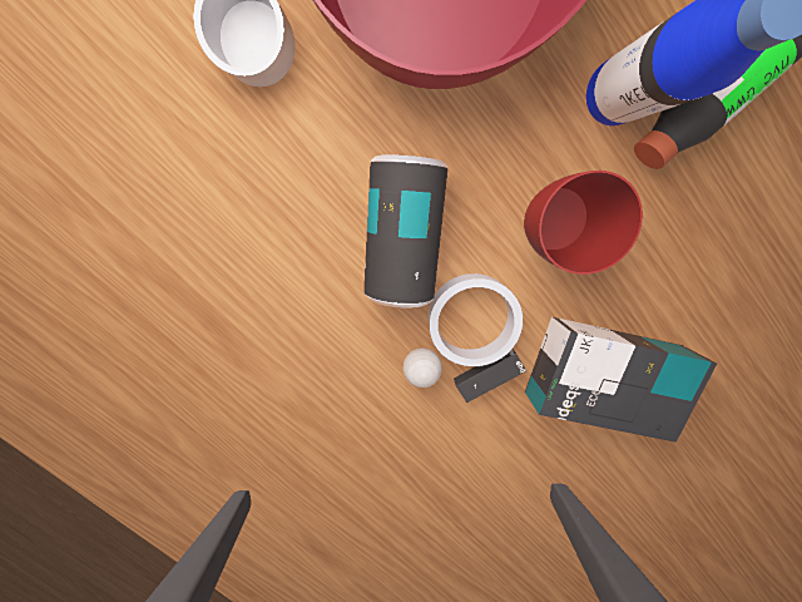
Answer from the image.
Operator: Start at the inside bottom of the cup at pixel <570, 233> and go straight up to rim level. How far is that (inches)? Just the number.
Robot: 2.6
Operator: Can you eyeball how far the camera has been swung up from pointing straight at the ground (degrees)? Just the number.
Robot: 16
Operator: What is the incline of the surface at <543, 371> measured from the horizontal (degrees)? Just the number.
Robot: 90
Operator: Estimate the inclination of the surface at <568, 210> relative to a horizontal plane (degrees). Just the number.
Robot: 0
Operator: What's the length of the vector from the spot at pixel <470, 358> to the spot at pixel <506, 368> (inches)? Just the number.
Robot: 1.6
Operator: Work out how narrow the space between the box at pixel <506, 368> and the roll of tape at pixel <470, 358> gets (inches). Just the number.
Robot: 0.3
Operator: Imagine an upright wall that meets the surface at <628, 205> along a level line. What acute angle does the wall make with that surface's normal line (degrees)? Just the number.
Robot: 88
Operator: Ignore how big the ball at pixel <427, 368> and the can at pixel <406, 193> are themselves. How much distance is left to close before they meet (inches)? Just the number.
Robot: 2.2
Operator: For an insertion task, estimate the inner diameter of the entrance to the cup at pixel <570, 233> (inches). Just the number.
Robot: 3.0
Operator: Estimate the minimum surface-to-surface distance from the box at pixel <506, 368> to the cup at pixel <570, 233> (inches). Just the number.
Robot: 3.9
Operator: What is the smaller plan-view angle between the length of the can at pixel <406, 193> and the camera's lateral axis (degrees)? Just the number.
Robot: 86
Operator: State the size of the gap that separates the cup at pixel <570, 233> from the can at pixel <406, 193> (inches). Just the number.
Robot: 2.9
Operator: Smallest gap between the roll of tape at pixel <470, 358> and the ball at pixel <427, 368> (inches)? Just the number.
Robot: 0.2
